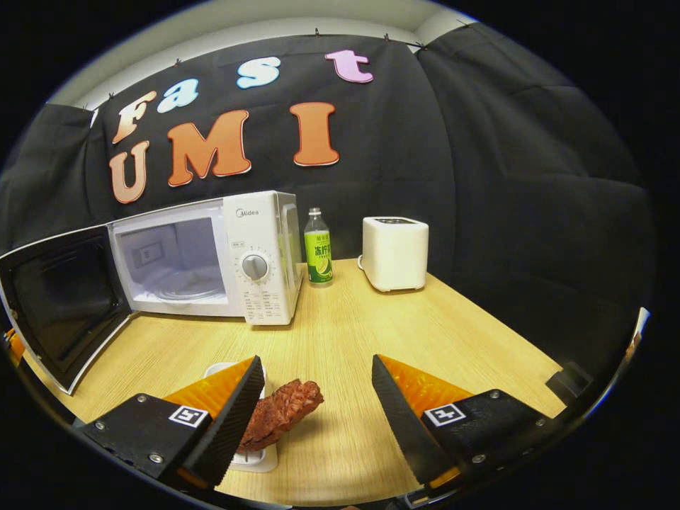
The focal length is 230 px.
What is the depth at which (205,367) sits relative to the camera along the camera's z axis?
0.244 m

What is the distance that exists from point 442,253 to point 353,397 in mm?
792

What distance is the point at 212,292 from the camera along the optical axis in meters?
0.402

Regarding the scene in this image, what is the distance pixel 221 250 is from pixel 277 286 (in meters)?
0.120

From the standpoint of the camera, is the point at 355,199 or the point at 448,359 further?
the point at 355,199

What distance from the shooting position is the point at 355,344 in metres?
0.313

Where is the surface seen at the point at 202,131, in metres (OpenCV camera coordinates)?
(-0.503, -0.544, 0.614)

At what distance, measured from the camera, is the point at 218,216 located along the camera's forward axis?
1.051 feet

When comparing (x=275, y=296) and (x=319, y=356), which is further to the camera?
(x=275, y=296)

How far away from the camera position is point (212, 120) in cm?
60.7

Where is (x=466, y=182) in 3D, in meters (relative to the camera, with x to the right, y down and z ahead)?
(0.493, -0.315, 0.729)

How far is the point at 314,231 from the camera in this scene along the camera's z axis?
0.513 m

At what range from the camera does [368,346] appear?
1.008 feet

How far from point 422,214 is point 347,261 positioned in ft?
1.178

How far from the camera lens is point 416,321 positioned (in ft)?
1.190

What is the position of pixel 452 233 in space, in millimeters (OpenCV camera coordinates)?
(463, -101, 843)

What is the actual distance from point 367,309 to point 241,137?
757 mm

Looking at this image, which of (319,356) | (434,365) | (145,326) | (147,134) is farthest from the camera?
(147,134)

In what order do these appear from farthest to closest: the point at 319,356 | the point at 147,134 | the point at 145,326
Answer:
the point at 147,134 > the point at 145,326 > the point at 319,356

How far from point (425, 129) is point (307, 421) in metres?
1.008

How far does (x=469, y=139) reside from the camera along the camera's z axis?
2.151 ft

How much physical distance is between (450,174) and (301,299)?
77.2cm

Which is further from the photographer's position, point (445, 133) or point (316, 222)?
point (445, 133)
